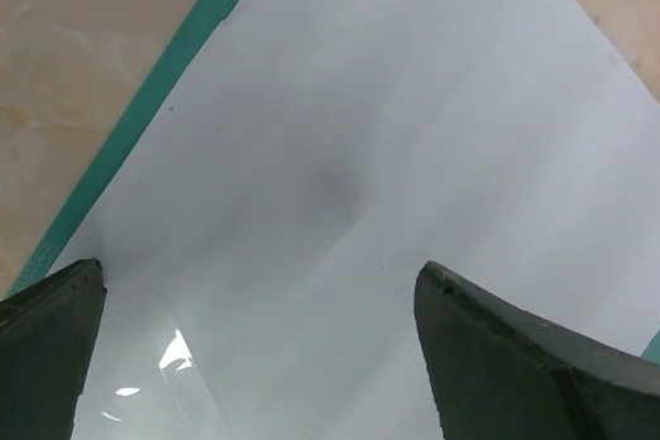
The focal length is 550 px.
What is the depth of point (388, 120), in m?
0.170
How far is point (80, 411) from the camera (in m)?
0.163
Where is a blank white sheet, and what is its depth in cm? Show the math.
Pixel: (409, 119)
Edge pixels: (193, 365), (594, 29)
Size in pixels = √((594 − 193)² + (365 − 29)²) = 523 px
Actual size ≈ 17.6 cm
Distance from the camera = focal length × actual size / size in pixels = 550 × 17.6 / 523 = 18.5 cm
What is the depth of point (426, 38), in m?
0.167
